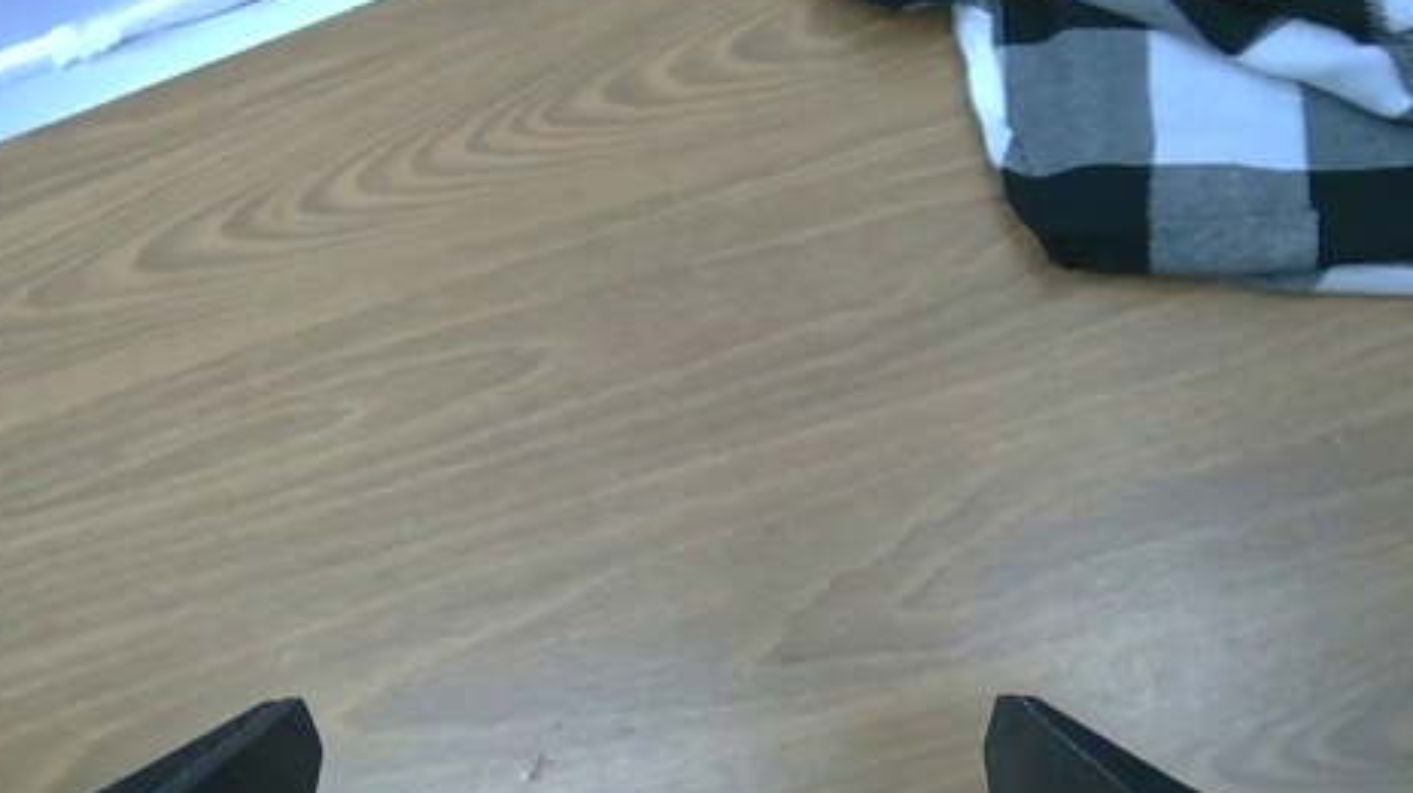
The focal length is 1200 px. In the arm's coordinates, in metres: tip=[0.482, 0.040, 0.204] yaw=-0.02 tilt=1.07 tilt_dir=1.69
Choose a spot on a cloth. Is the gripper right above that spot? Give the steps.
Cloth: pixel (1286, 62)
Spot straight below the gripper: (844, 759)
Gap right in the picture: about 0.124 m
Gap up in the picture: about 0.174 m
Picture right, in the arm's axes = (cos(yaw), sin(yaw)) = (cos(-0.02), sin(-0.02)) = (1.000, -0.020)
Picture up, in the arm's axes = (-sin(yaw), cos(yaw)) = (0.020, 1.000)
Move = gap right * picture right + gap up * picture up = 0.124 * (1.000, -0.020) + 0.174 * (0.020, 1.000) = (0.127, 0.172) m
Goal = tip + move = (0.482, 0.040) + (0.127, 0.172) = (0.609, 0.212) m
Length of the move = sqrt(0.127^2 + 0.172^2) = 0.214 m
Lined up (within 0.02 m)? 0.214 >= 0.02, so no
